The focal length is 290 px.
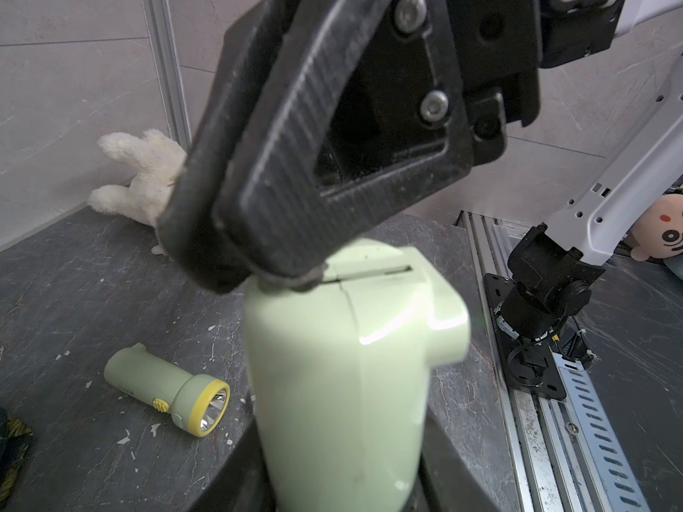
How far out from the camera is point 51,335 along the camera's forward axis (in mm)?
336

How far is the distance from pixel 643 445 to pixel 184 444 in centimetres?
50.0

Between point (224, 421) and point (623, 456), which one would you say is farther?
point (623, 456)

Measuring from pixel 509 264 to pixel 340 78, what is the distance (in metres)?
0.399

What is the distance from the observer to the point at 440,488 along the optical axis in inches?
2.61

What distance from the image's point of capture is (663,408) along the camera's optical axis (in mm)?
374

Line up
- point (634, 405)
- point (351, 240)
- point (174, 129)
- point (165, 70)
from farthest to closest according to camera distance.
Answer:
point (174, 129) > point (165, 70) > point (634, 405) > point (351, 240)

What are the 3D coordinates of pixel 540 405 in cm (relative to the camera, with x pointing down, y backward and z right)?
(17.3, -36.0, 24.7)

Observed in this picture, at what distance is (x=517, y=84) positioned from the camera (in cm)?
8.8

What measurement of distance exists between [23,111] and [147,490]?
0.533 meters

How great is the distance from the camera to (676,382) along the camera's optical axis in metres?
0.405

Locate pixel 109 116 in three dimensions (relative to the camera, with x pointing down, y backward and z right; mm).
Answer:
(-256, -551, -452)

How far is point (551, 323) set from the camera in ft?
1.267

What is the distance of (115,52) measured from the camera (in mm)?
533

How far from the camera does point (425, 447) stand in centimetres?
7.7

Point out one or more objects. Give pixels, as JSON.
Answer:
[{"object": "flashlight", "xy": [334, 354]}]

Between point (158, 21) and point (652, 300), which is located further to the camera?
point (158, 21)

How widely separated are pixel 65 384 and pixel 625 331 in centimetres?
76.2
